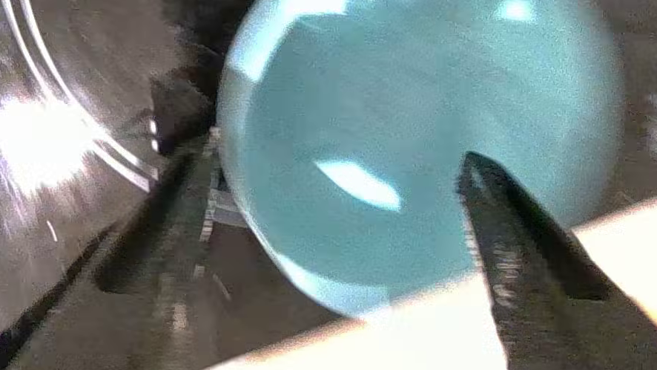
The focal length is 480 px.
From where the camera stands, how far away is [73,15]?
17.2 centimetres

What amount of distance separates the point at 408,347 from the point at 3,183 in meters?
0.213

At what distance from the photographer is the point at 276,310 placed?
0.243m

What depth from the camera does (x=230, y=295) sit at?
23.6cm

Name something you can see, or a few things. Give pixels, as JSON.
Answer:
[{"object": "light blue bowl", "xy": [412, 88]}]

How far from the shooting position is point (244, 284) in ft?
0.768

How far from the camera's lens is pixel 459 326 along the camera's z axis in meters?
0.270

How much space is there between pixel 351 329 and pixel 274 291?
0.157ft

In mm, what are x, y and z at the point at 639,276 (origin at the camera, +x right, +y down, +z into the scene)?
(162, 48, 265)

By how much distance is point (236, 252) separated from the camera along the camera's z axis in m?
0.227

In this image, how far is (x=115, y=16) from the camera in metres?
0.175

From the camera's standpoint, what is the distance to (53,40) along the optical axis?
0.173 meters

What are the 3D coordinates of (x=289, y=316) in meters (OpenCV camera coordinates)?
(-0.020, 0.066, 0.245)
